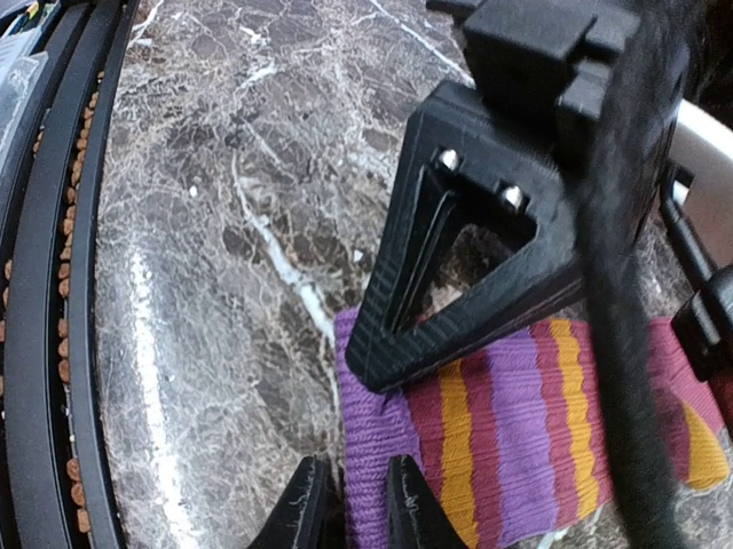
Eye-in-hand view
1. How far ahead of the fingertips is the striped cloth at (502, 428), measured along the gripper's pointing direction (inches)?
Approx. 0.8 in.
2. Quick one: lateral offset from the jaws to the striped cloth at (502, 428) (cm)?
Close to 4.7 cm to the right.
